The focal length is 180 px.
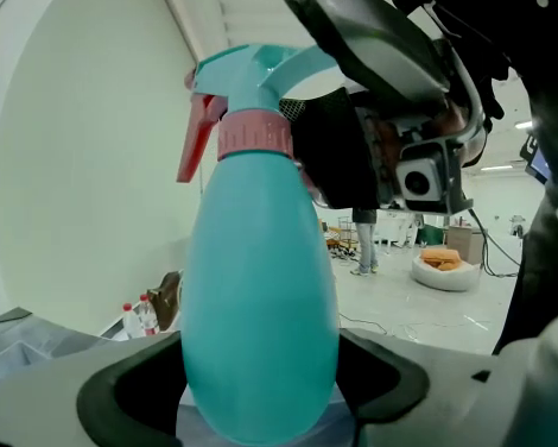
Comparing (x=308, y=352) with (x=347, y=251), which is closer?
(x=308, y=352)

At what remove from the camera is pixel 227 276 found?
2.48 inches

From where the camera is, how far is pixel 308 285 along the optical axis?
0.067m

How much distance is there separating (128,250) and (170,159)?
28.91 inches

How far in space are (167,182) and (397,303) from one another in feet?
7.545

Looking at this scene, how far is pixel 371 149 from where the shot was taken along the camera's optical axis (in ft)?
0.395

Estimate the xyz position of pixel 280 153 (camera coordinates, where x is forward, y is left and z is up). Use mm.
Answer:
(82, -1, 32)

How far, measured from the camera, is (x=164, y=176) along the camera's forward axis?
40.88 inches

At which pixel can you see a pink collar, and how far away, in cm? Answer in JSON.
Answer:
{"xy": [257, 134], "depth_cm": 7.8}

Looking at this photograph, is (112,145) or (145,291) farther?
(145,291)

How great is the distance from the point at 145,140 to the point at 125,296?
0.824 m

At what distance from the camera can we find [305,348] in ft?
0.201

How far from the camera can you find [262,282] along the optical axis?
6.2cm

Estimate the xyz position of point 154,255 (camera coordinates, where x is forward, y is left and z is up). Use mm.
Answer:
(887, 716, -171)

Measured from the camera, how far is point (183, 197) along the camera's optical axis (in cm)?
134.3

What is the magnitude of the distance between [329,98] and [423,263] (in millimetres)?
2612

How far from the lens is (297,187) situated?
0.081 m

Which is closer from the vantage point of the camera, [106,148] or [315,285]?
[315,285]
